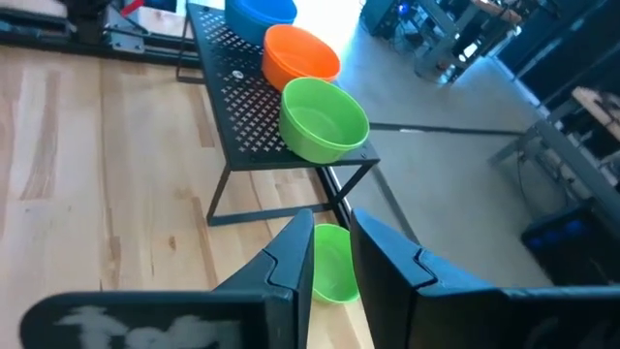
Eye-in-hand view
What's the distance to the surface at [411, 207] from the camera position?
Around 2.01 m.
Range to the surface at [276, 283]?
The surface at [276, 283] sits about 0.06 m away.
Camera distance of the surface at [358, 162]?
Depth: 0.45 m.
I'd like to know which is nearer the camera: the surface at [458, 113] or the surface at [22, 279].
It's the surface at [22, 279].
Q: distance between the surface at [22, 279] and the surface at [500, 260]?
Looks like 2.40 m.
